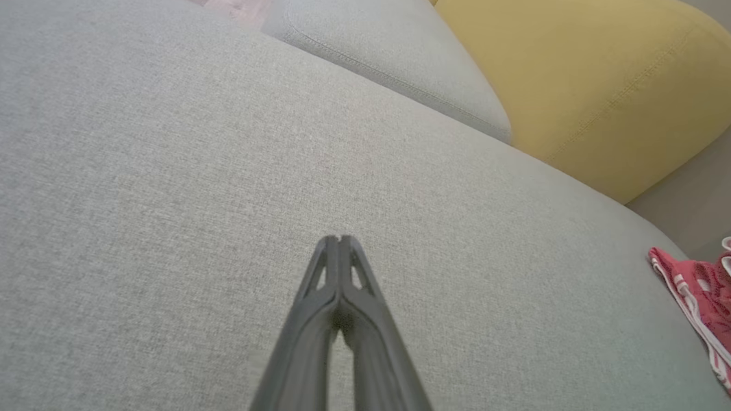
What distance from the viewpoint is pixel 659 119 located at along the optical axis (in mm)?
668

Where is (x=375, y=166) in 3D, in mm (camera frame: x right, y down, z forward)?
(8, -35, 298)

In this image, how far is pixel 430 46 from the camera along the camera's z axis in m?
0.77

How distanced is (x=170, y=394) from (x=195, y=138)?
161mm

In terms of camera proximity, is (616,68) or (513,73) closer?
(616,68)

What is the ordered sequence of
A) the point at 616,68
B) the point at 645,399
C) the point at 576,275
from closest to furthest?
1. the point at 645,399
2. the point at 576,275
3. the point at 616,68

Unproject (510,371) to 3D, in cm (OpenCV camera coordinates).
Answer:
(9.8, 11.3, 22.9)

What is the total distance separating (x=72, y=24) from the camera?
0.834 ft

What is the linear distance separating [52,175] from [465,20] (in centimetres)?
132.0

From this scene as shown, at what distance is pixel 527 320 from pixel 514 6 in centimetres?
102.1

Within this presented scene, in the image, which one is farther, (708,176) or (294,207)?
(708,176)

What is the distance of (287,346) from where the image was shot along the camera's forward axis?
0.208ft

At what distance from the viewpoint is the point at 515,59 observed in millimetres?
906

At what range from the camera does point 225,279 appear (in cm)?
17.3

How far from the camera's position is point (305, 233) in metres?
0.22

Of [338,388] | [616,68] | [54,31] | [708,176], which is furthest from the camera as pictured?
[708,176]

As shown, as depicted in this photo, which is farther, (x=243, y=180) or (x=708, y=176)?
(x=708, y=176)

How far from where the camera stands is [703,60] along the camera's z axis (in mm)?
604

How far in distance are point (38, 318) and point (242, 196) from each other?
11.7 centimetres

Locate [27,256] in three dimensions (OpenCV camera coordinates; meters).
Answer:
(-0.156, 0.023, 0.136)

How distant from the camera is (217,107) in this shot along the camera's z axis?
0.836 feet

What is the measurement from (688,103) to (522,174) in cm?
46.9

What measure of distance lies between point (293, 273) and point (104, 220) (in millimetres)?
104
